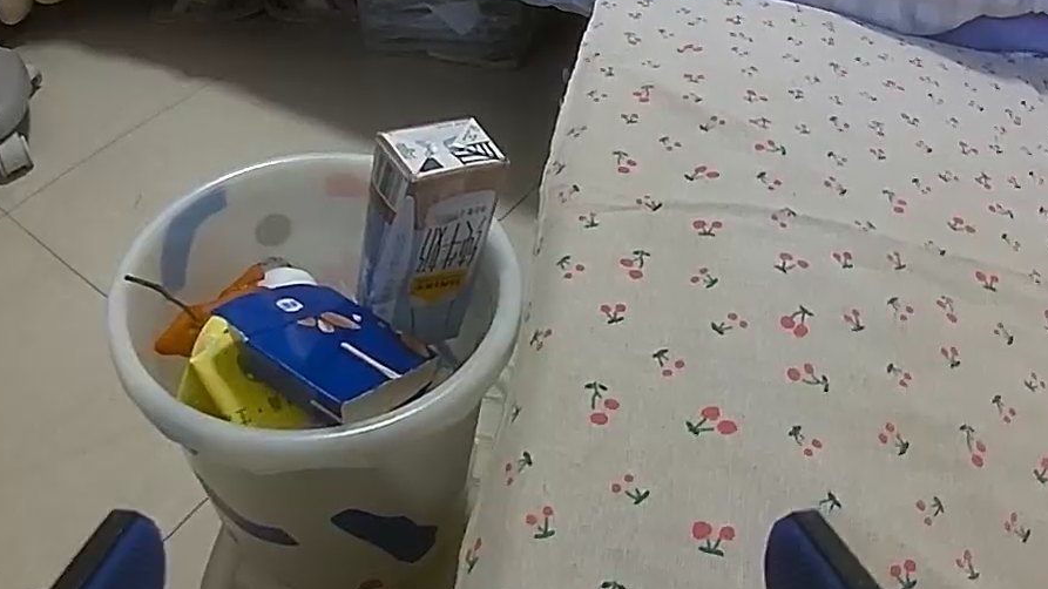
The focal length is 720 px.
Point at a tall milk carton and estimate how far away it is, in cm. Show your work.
Location: (427, 235)
Opposite edges: (366, 219), (487, 237)
Size in the image = sqrt((487 - 366)^2 + (237 - 219)^2) = 122 px
Actual size: about 5.5 cm
Distance = focal length * actual size / size in the image = 720 * 5.5 / 122 = 32.5 cm
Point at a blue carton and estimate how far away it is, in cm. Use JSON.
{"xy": [317, 358], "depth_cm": 27.5}
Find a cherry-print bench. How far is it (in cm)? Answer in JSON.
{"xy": [901, 343], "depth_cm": 26.1}
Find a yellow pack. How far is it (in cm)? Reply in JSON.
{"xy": [228, 384], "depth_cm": 27.7}
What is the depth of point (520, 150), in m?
0.923
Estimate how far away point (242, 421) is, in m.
0.276
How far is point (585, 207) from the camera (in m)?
0.337
